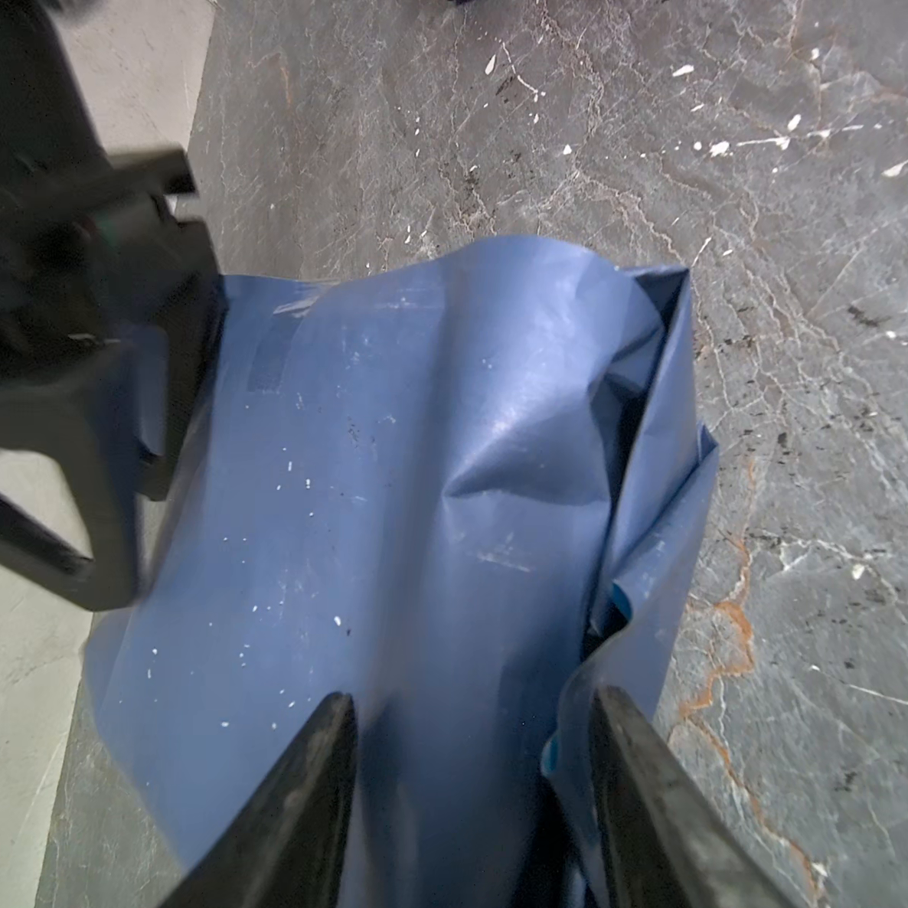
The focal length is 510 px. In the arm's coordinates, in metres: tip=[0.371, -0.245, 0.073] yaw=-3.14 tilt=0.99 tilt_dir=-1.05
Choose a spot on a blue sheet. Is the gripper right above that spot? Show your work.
Blue sheet: pixel (442, 495)
Spot straight below the gripper: (475, 731)
Gap right in the image ≈ 0.010 m (measured parallel to the ground, though from here the point appears left of the landing spot)
Gap up in the image ≈ 0.036 m
Image right, in the arm's axes = (cos(yaw), sin(yaw)) = (cos(-3.14), sin(-3.14)) = (-1.000, -0.002)
Image up, in the arm's axes = (-sin(yaw), cos(yaw)) = (0.002, -1.000)
Move = gap right × image right + gap up × image up = 0.010 × (-1.000, -0.002) + 0.036 × (0.002, -1.000) = (-0.010, -0.036) m
Goal = tip + move = (0.371, -0.245) + (-0.010, -0.036) = (0.361, -0.281) m
Length of the move = √((-0.010)² + (-0.036)²) = 0.037 m
Lined up (within 0.02 m)? 0.037 ≥ 0.02, so no
